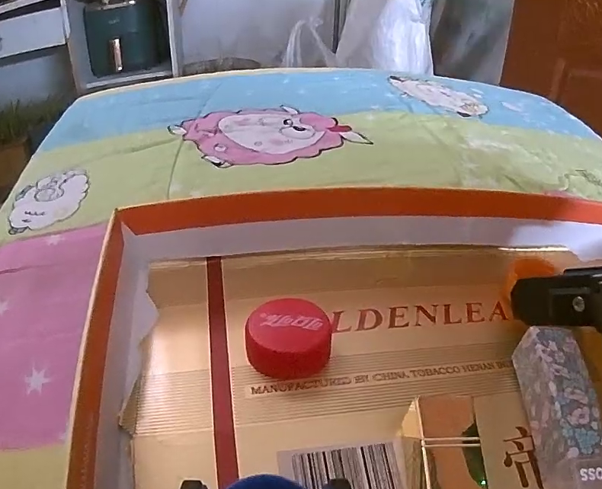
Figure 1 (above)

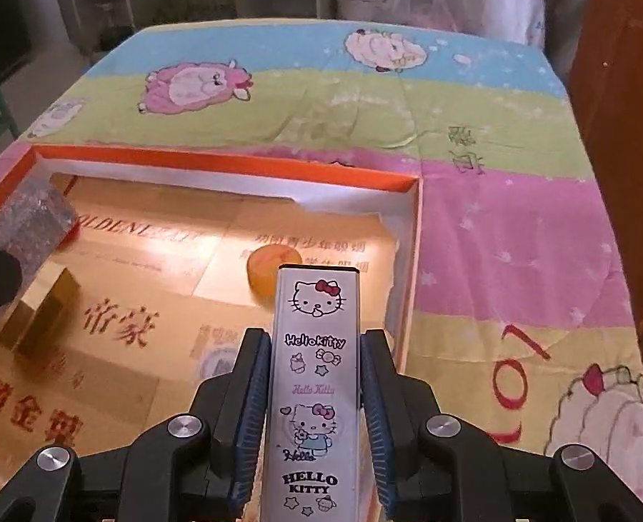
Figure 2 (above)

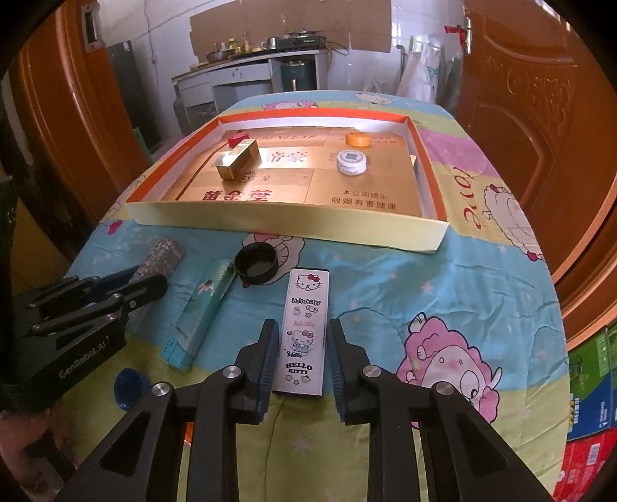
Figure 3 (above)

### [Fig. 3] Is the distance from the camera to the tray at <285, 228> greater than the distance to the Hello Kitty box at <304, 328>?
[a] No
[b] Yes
b

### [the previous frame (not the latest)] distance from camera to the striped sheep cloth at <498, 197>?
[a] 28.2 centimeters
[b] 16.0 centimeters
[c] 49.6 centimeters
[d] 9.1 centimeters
a

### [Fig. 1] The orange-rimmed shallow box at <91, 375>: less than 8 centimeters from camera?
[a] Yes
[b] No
b

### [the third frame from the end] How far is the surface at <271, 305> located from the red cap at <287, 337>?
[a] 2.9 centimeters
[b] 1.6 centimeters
b

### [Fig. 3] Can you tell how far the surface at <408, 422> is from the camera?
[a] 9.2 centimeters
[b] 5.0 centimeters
b

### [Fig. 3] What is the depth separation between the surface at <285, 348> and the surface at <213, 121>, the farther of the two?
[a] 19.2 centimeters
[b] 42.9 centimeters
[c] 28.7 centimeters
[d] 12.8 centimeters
a

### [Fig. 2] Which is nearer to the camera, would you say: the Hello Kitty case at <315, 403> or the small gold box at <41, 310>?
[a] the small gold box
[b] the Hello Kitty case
b

